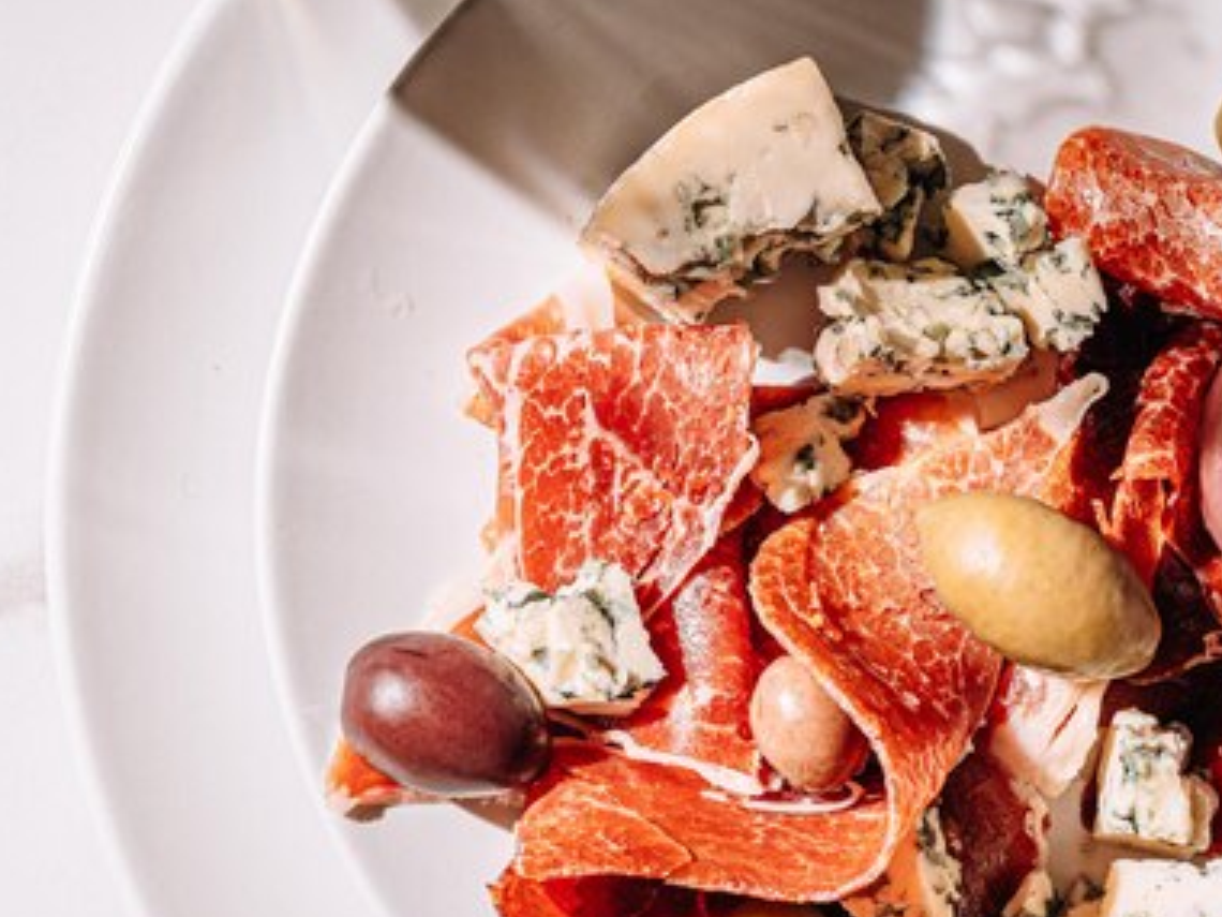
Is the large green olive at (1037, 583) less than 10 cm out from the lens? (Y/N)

N.

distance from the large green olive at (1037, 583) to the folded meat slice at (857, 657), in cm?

Around 2.5 cm, point to point.

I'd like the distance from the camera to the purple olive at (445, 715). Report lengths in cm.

About 37.0 cm from the camera.

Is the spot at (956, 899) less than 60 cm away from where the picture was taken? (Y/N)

Y.

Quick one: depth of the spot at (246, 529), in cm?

Close to 39.6 cm.

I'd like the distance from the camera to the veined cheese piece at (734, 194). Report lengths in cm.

37.4 cm.

